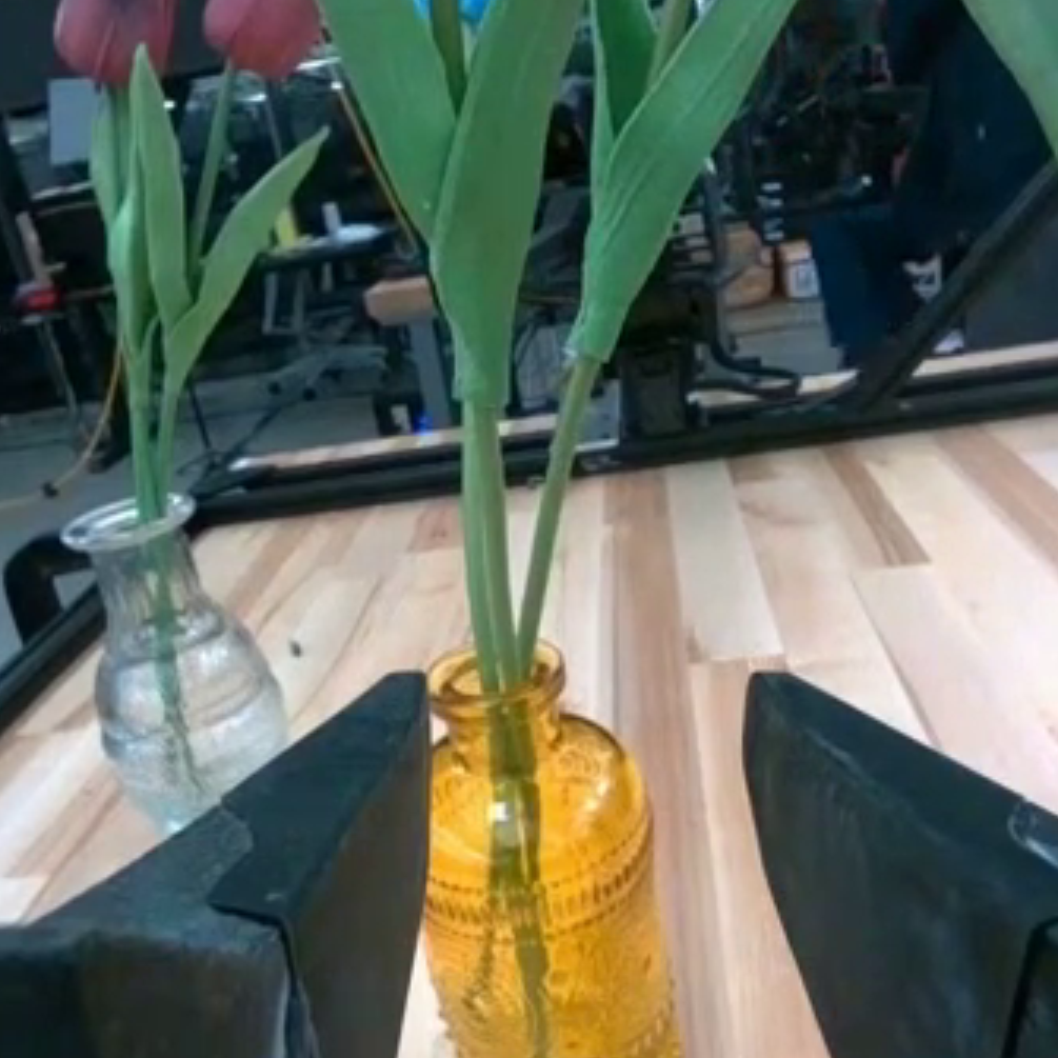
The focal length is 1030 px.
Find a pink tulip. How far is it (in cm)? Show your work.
Pixel: (99, 30)
Edges: (55, 26), (172, 26)
Size in the image = 172 − 55 = 117 px
Actual size ≈ 3.9 cm
Distance = focal length × actual size ÷ size in the image = 1030 × 3.9 ÷ 117 = 34.3 cm
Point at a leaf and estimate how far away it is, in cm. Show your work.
Pixel: (667, 137)
Edges: (628, 126), (700, 164)
Size in the image = √((700 − 628)² + (164 − 126)²) = 81 px
Actual size ≈ 1.4 cm
Distance = focal length × actual size ÷ size in the image = 1030 × 1.4 ÷ 81 = 17.8 cm
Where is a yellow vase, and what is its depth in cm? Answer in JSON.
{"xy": [551, 974], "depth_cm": 23.9}
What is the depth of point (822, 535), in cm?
58.9
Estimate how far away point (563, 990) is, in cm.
24.1
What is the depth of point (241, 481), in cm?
84.7
